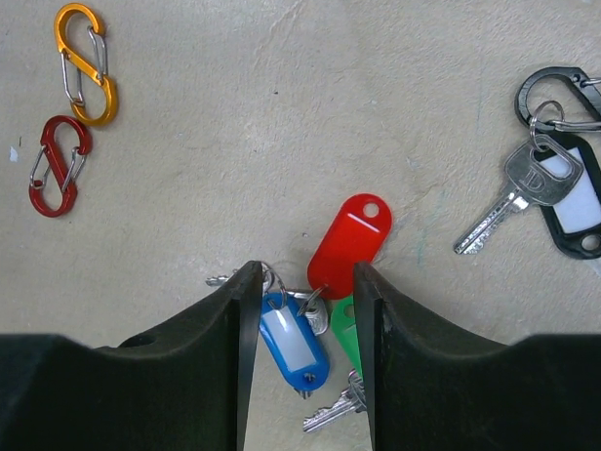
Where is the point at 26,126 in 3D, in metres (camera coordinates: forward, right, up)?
(0.188, -0.133, 0.048)

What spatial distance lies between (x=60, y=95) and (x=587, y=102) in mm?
219

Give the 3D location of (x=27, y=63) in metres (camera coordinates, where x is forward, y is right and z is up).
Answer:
(0.182, -0.128, 0.076)

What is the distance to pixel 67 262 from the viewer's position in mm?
197

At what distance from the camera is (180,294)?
0.185m

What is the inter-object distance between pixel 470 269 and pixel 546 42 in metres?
0.087

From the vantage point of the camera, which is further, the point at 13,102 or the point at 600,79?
the point at 13,102

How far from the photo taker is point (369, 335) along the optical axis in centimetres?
10.2

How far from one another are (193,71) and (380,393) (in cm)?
14.4

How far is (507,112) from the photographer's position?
139mm

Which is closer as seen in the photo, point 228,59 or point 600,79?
point 600,79

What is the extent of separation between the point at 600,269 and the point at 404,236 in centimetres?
7.4

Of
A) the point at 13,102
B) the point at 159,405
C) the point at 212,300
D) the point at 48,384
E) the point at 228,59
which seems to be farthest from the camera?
the point at 13,102

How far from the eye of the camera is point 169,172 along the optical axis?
175mm

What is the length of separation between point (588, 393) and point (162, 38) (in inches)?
7.22

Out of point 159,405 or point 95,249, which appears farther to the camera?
point 95,249

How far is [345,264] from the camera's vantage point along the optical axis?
6.31 inches

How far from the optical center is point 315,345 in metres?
0.170

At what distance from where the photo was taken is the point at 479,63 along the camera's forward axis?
0.138 meters

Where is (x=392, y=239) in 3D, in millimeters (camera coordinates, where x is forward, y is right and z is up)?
(157, 38, -6)

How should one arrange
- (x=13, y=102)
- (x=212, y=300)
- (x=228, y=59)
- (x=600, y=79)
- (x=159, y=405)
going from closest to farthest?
(x=159, y=405) → (x=212, y=300) → (x=600, y=79) → (x=228, y=59) → (x=13, y=102)

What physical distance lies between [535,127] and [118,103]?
17.2 centimetres

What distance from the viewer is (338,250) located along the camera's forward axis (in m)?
0.160
